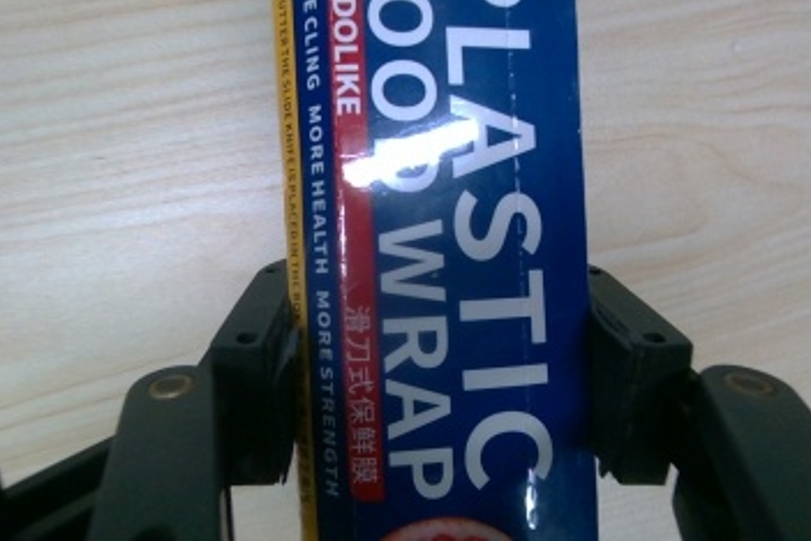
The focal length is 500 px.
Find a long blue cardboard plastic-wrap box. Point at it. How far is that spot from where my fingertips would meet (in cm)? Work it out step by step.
Where the fingertips would meet: at (424, 297), depth ≈ 11.4 cm
Long blue cardboard plastic-wrap box: at (426, 72), depth ≈ 7.6 cm
Forward = object depth − fingertip depth = 7.6 − 11.4 = -3.8 cm
Right of the fingertips ≈ -0.3 cm
Down from the fingertips ≈ -3.6 cm
Straight-line distance = √(forward² + right² + down²) = √((-3.8)² + (-0.3)² + (-3.6)²) = 5.2 cm
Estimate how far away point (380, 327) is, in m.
0.07
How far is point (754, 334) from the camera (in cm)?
14.6
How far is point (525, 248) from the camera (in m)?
0.07
